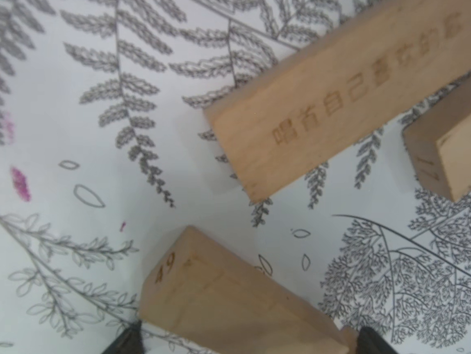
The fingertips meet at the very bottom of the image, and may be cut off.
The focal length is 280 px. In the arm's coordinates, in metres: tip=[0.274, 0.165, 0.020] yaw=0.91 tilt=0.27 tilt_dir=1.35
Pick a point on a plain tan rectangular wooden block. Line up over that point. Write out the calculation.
Plain tan rectangular wooden block: pixel (209, 299)
Spot straight below the gripper: (246, 342)
Gap right in the image ≈ -0.012 m
Gap up in the image ≈ 0.022 m
Image right, in the arm's axes = (cos(yaw), sin(yaw)) = (cos(0.91), sin(0.91)) = (0.614, 0.790)
Image up, in the arm's axes = (-sin(yaw), cos(yaw)) = (-0.790, 0.614)
Move = gap right * image right + gap up * image up = -0.012 * (0.614, 0.790) + 0.022 * (-0.790, 0.614) = (-0.025, 0.004) m
New position = tip + move = (0.274, 0.165) + (-0.025, 0.004) = (0.249, 0.169) m
Length of the move = sqrt((-0.025)^2 + 0.004^2) = 0.025 m
Lined up to begin with (within 0.02 m)? 0.025 >= 0.02, so no
